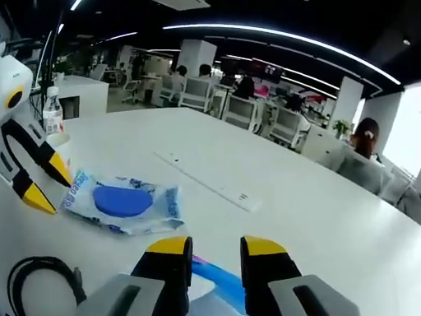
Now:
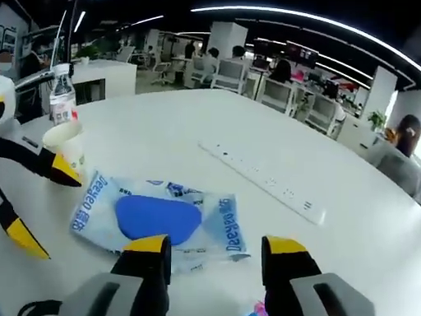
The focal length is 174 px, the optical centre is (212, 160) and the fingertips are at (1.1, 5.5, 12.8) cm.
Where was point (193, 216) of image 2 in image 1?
[147, 199]
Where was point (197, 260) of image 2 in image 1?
[146, 223]
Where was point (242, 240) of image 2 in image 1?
[178, 212]
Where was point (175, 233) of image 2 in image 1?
[133, 209]
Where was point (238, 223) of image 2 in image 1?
[176, 202]
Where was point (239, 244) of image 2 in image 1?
[176, 214]
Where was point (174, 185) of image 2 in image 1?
[135, 180]
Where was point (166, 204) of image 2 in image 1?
[128, 192]
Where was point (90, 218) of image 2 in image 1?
[75, 199]
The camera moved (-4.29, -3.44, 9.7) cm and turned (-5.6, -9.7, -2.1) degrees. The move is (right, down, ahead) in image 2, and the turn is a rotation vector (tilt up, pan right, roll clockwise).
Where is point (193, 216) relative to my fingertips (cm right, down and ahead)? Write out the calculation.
Match in image 1: (147, 199)
Lens distortion: small
Corrected for the turn = (147, 199) rotated by (5.6, 9.7, 2.1) degrees = (179, 178)
Shift in y = 178 - 216 = -38 px
Pixels from centre = 178 - 160 = 18 px
Depth = (focal length × move down - pixels from centre × move ahead) / shift = (174 × (-3.44) - 18 × 9.7) / (-38) = (-598.56 - 174.6) / (-38) = -773.16 / (-38) = 20.3 cm
Right of the camera ≈ -2.3 cm
Down from the camera ≈ 6.8 cm
Offset = (right, down, depth) - fingertips = (-2.3, 6.8, 20.3) - (1.1, 5.5, 12.8) = (-3.4, 1.3, 7.5) cm
Between the fingers? no
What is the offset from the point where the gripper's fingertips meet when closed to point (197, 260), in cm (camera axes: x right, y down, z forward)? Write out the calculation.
Match in image 1: (146, 223)
Lens distortion: too large to triangulate
Depth by eye ≈ 15.2 cm
Right of the camera ≈ -1.4 cm
Down from the camera ≈ 10.0 cm
Offset = (right, down, depth) - fingertips = (-1.4, 10.0, 15.2) - (1.1, 5.5, 12.8) = (-2.5, 4.5, 2.4) cm
Between the fingers? no
